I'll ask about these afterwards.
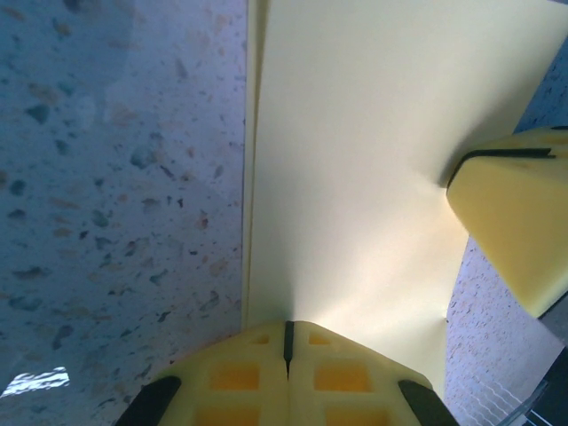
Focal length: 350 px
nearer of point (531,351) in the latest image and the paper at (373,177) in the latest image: The paper at (373,177) in the latest image
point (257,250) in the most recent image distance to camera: 8cm
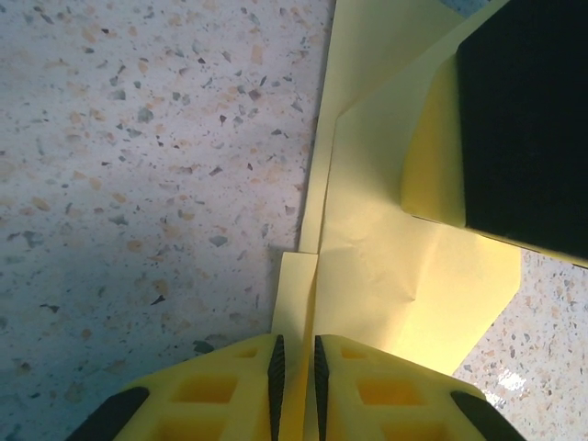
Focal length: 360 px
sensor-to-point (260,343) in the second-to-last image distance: 8cm
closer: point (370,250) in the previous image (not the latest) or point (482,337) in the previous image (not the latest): Point (370,250) in the previous image (not the latest)
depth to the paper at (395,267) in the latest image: 11cm
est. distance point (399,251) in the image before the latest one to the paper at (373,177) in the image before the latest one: 3cm
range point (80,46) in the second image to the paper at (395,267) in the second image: 10cm
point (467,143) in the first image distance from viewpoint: 11cm
